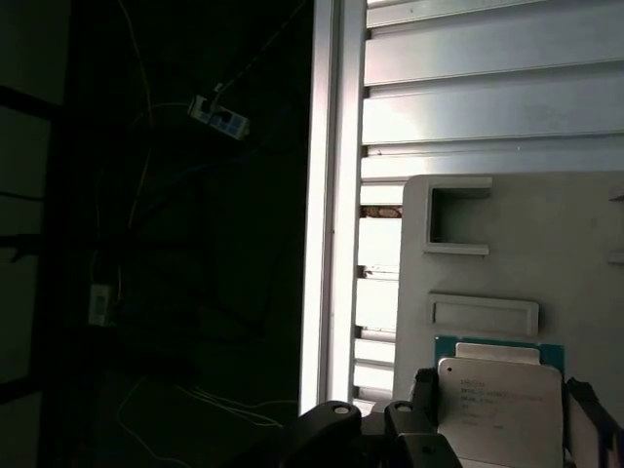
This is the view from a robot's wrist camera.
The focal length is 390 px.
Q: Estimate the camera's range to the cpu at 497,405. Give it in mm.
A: Approximately 132 millimeters.
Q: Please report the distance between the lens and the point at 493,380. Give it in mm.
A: Approximately 134 millimeters.
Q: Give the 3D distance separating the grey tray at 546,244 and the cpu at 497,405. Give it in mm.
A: Approximately 80 millimeters.
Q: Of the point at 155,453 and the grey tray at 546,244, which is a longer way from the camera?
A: The point at 155,453.
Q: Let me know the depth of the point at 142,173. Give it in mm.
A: Approximately 1265 millimeters.
